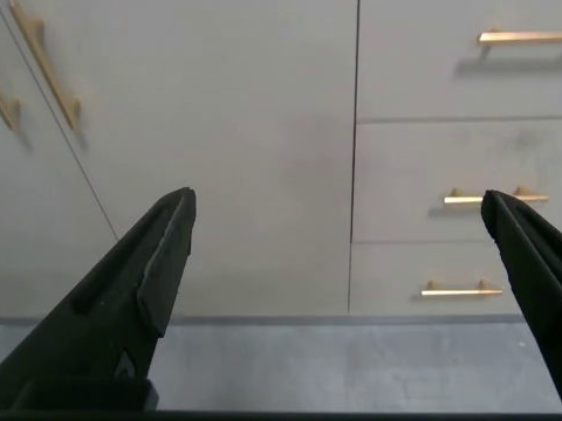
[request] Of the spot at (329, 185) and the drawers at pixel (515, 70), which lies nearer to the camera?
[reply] Should be the drawers at pixel (515, 70).
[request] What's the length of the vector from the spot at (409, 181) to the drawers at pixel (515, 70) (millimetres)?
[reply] Close to 181 mm.
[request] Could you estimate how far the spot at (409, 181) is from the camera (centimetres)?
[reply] That's 51.2 cm.
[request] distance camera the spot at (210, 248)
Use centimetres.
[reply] It's about 63.2 cm away.
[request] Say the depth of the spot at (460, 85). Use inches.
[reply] Maybe 16.7 in.
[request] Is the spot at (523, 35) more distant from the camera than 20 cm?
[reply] yep
